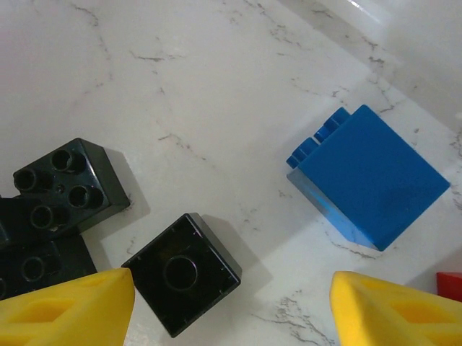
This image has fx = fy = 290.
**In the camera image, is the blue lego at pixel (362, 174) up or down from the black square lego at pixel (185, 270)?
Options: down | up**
up

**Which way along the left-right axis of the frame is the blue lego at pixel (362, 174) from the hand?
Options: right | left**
right

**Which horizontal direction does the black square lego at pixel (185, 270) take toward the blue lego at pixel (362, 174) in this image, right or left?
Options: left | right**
right

